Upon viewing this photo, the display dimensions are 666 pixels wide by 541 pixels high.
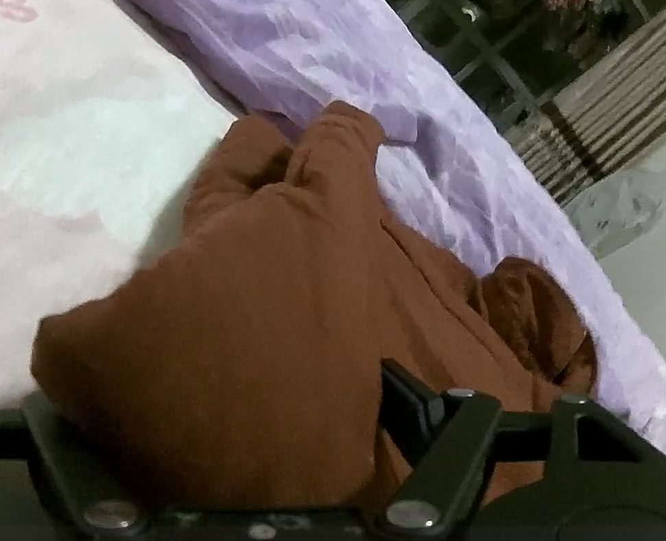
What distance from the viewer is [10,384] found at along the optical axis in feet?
0.40

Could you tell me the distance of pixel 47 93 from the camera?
192 mm

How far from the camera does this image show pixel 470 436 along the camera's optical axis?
8.5 cm

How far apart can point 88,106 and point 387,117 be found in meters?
0.25

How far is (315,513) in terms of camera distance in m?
0.06

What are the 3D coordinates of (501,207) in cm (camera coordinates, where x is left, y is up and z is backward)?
(-16.1, 5.7, -46.5)

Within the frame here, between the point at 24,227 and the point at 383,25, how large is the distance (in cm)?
55.5

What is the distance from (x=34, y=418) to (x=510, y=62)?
3257mm

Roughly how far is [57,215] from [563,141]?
2.40m

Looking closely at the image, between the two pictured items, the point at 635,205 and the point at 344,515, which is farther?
the point at 635,205

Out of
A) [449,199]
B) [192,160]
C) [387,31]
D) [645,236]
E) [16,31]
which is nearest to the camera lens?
[16,31]

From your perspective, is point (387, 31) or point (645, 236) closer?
point (387, 31)

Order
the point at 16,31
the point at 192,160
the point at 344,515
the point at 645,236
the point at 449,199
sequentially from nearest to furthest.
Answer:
the point at 344,515 → the point at 16,31 → the point at 192,160 → the point at 449,199 → the point at 645,236

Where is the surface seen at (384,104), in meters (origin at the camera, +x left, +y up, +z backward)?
(-0.044, 0.132, -0.397)

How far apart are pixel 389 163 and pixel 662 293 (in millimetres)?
1911

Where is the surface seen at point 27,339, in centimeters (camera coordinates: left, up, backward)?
(9.1, -2.2, -13.4)

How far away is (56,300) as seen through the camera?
0.15 meters

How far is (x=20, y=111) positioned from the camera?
0.17 metres

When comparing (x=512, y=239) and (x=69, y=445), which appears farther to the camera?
(x=512, y=239)

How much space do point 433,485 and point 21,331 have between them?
0.13 m

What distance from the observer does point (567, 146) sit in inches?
85.96

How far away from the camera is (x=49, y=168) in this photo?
0.567ft

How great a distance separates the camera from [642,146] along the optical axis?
2.13 metres
